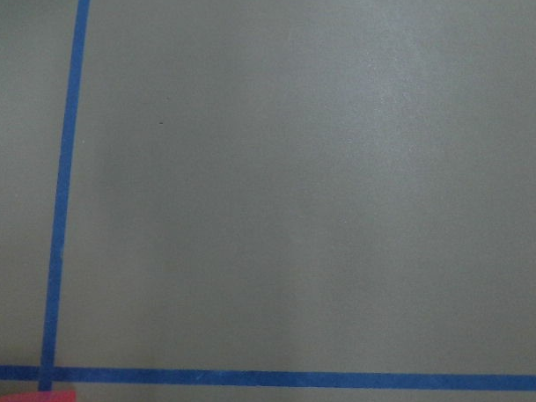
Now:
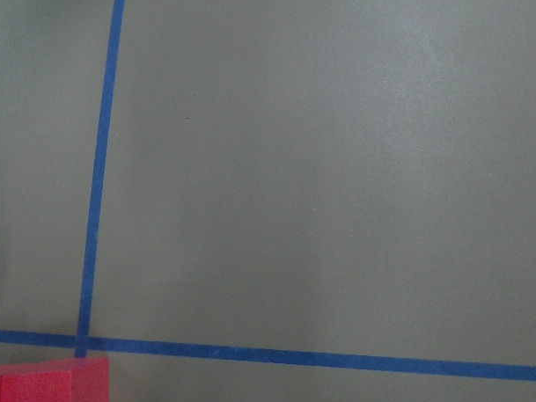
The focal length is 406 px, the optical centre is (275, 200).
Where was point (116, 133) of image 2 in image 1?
[83, 140]
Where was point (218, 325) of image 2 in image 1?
[200, 347]
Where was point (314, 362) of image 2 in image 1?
[307, 383]
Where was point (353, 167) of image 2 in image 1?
[340, 170]
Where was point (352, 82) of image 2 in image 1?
[336, 81]
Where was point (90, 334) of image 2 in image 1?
[55, 364]
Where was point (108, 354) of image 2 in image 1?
[76, 386]
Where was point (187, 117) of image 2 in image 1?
[161, 121]
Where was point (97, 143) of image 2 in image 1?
[61, 152]
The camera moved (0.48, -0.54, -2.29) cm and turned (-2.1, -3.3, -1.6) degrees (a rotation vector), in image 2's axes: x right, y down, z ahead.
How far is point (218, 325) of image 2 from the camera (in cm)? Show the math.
In image 1: (200, 347)
Lens distortion: small
With the camera's turn undone = (200, 347) rotated by (2.1, 3.3, 1.6) degrees = (221, 327)
Parallax in x = 221 − 218 = 3 px, too small to triangulate
Estimated depth ≈ 31.4 cm
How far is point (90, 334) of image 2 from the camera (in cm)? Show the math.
In image 1: (55, 364)
Lens distortion: small
With the camera's turn undone = (55, 364) rotated by (2.1, 3.3, 1.6) degrees = (83, 337)
Parallax in x = 83 − 90 = -7 px, too small to triangulate
Estimated depth ≈ 32.4 cm
